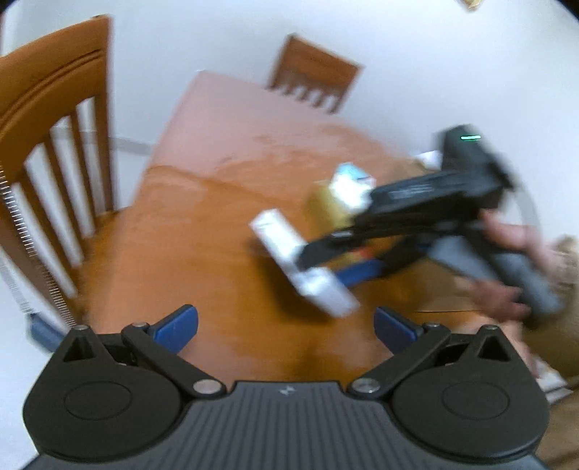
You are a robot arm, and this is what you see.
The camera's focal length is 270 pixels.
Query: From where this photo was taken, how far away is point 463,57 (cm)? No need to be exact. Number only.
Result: 97
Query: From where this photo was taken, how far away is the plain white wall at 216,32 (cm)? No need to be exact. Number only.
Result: 87
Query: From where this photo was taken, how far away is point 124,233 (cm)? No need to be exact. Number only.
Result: 22
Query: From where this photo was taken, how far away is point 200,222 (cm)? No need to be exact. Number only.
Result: 27
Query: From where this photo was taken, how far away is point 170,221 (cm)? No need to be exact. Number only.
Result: 26
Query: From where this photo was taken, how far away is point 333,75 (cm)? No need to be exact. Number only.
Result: 105
